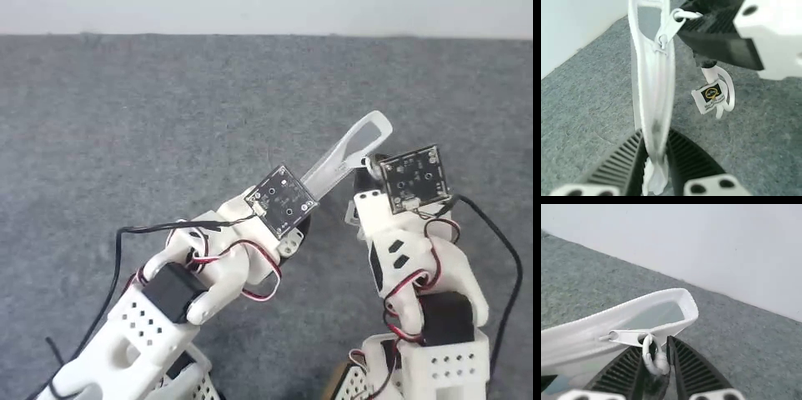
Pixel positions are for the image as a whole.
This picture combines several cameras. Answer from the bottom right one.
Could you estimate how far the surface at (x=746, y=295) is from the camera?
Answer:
19.0 inches
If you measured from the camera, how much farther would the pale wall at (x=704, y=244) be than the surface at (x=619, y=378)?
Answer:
13.7 inches
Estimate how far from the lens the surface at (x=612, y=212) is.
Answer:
17.8 inches
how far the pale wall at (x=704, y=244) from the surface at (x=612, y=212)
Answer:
9.4 inches
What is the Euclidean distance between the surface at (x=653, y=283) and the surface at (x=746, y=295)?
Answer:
9.6 inches
